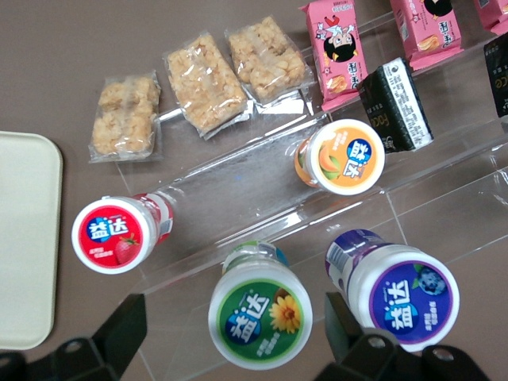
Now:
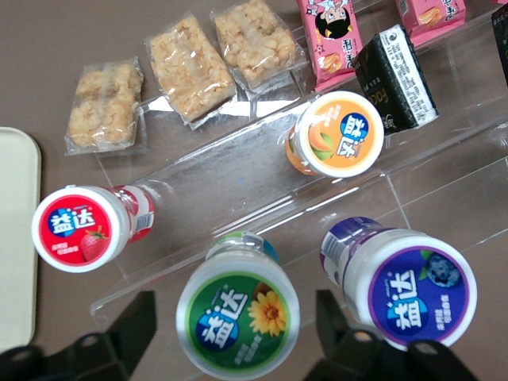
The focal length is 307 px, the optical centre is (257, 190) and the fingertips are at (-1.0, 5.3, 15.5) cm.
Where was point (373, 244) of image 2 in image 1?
[374, 257]
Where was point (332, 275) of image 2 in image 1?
[337, 281]
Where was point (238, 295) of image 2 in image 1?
[261, 298]
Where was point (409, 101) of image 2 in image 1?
[408, 126]
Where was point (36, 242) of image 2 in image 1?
[75, 246]
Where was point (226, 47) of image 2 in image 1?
[240, 64]
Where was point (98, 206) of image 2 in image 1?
[131, 216]
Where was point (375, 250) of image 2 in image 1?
[376, 262]
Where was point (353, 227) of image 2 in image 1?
[356, 239]
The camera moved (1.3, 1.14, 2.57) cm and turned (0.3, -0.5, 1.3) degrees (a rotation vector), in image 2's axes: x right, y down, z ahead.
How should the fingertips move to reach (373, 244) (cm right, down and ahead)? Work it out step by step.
In image 1: (374, 257)
Lens distortion: small
With the camera's turn undone = (374, 257) rotated by (-0.3, 0.5, -1.3) degrees = (379, 256)
Disparity in y = 256 - 244 = 12 px
Pixels from centre = 256 - 190 = 66 px
Depth = (focal length · move down - pixels from centre · move ahead) / disparity = (307 · 1.14 - 66 · 2.57) / 12 = (349.98 - 169.62) / 12 = 180.36 / 12 = 15.0 cm
Right of the camera = (x - centre x) · depth / focal length = (373 - 257) · 15.0 / 307 = 5.7 cm
Down from the camera = (y - centre y) · depth / focal length = (244 - 190) · 15.0 / 307 = 2.6 cm
From the fingertips = (right, down, depth) - fingertips = (5.7, 2.6, 15.0) - (-1.0, 5.3, 15.5) = (6.7, -2.7, -0.5) cm
Would the fingertips close on that exact spot? no
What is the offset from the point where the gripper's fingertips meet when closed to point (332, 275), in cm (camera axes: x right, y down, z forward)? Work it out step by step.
In image 1: (337, 281)
Lens distortion: small
With the camera's turn undone = (337, 281) rotated by (-0.3, 0.5, -1.3) degrees = (342, 281)
Disparity in x = 342 - 332 = 10 px
Pixels from centre = 342 - 257 = 85 px
Depth = (focal length · move right - pixels from centre · move ahead) / disparity = (307 · 1.3 - 85 · 2.57) / 10 = (399.1 - 218.45) / 10 = 180.65 / 10 = 18.1 cm
Right of the camera = (x - centre x) · depth / focal length = (332 - 257) · 18.1 / 307 = 4.4 cm
Down from the camera = (y - centre y) · depth / focal length = (275 - 190) · 18.1 / 307 = 5.0 cm
From the fingertips = (right, down, depth) - fingertips = (4.4, 5.0, 18.1) - (-1.0, 5.3, 15.5) = (5.4, -0.3, 2.6) cm
Would the fingertips close on that exact spot? no
